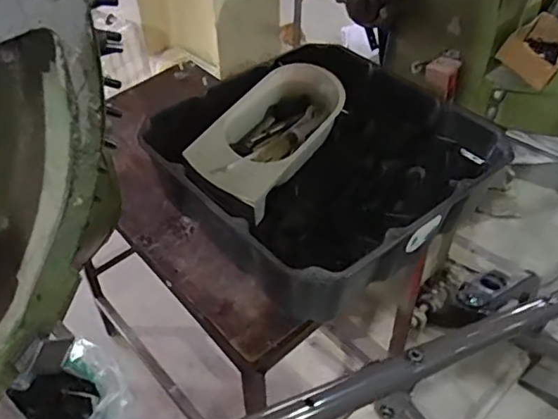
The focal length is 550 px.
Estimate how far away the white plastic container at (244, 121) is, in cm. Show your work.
Endpoints: (326, 69), (221, 189)
Real span ≈ 25.9 cm
Apparent span = sqrt((326 - 221)^2 + (189 - 69)^2) = 159 px
Depth = focal length * real span / apparent span = 550 * 25.9 / 159 = 89.6 cm
